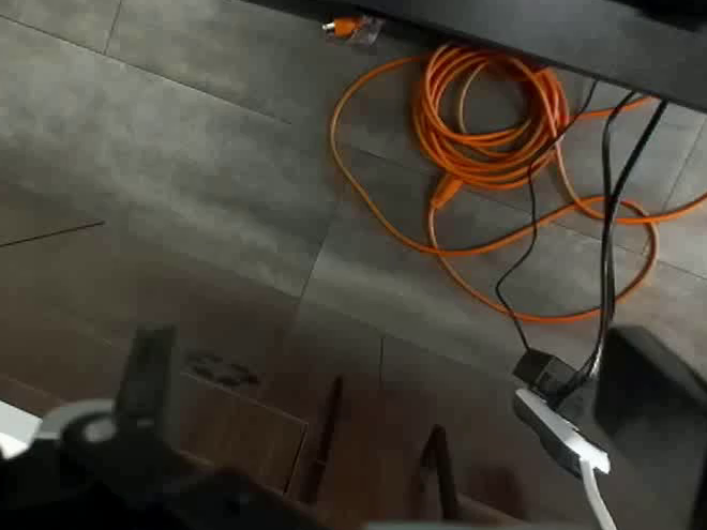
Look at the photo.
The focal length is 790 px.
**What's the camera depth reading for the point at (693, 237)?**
1.28 meters.

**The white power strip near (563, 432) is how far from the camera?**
0.75 meters.

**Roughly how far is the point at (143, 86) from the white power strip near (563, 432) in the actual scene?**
0.87 meters.

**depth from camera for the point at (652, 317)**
1.30 meters.

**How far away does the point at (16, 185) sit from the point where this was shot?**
1.23 meters.

